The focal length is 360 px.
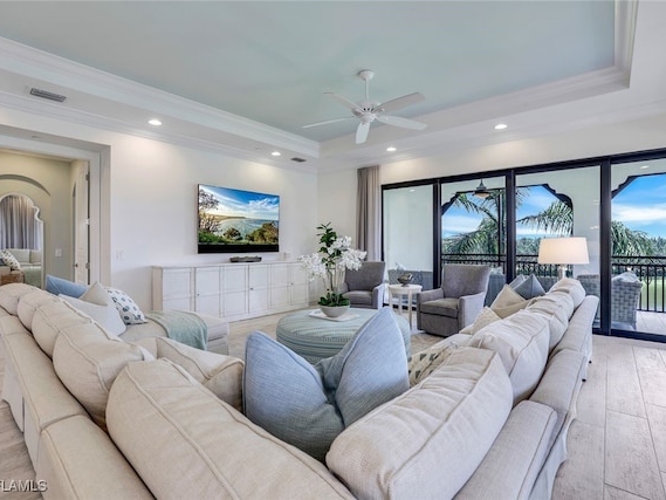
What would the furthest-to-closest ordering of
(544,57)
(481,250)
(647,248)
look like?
1. (481,250)
2. (647,248)
3. (544,57)

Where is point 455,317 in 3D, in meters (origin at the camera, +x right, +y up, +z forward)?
(1.42, -0.78, 4.15)

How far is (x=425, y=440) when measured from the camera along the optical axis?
620 mm

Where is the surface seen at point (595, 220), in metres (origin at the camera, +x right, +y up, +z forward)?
(3.28, 0.37, 4.44)

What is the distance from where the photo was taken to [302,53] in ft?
10.7

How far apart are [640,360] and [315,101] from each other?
435 centimetres

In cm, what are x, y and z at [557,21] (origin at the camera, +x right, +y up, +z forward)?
(177, 180, 281)

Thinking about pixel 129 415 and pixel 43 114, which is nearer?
pixel 129 415

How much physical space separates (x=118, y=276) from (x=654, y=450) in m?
5.16

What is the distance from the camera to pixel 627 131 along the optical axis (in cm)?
411

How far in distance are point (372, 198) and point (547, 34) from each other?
363cm

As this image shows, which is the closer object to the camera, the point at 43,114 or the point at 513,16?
the point at 513,16

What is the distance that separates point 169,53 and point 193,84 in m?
0.62

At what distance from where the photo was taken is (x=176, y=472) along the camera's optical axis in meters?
0.59

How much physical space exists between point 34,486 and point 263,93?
378 cm

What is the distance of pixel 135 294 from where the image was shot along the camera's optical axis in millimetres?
4646

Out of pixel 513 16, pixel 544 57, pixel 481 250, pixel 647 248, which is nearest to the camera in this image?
pixel 513 16

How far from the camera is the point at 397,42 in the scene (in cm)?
311

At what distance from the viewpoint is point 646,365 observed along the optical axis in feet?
10.7

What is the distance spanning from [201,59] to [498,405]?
3.71 m

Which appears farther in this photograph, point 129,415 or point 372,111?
point 372,111

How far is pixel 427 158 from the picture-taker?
5788mm

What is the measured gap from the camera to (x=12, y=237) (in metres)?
5.72
